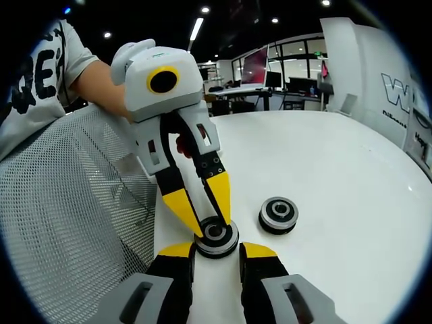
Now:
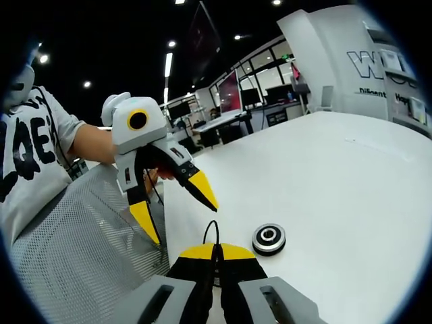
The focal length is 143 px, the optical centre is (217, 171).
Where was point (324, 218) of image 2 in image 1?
[335, 210]
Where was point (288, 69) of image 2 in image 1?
[317, 66]
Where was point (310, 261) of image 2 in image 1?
[317, 252]
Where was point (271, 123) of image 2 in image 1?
[288, 109]
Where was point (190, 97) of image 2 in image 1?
[211, 65]
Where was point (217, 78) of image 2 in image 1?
[242, 54]
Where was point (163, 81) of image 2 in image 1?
[187, 43]
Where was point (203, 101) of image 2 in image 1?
[222, 72]
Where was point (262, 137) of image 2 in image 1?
[281, 117]
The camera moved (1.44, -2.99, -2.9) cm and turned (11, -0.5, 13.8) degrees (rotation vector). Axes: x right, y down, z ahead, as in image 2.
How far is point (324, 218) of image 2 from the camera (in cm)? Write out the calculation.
Same point in image 1: (335, 210)
Lens distortion: too large to triangulate
Depth ≈ 15.6 cm
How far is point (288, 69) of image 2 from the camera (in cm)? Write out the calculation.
Same point in image 1: (317, 66)
Lens distortion: too large to triangulate
Depth ≈ 237.8 cm
